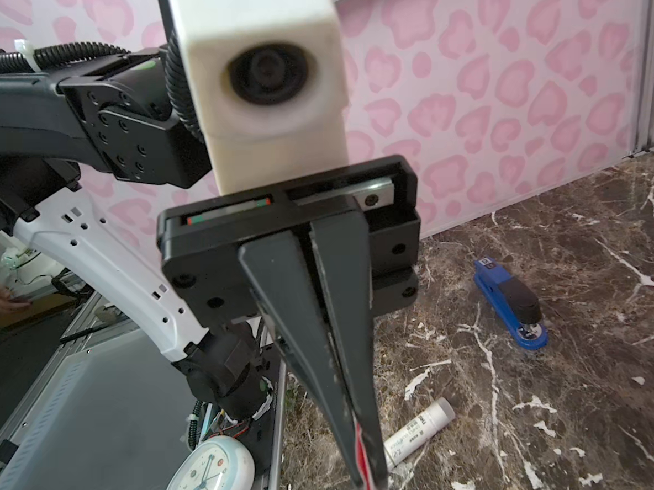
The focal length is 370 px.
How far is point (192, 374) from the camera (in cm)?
43.5
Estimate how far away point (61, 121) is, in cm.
22.3
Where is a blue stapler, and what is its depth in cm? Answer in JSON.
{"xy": [515, 302], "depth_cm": 44.0}
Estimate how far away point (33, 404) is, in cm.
71.8
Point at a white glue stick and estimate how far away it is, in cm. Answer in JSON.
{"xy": [404, 442], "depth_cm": 40.0}
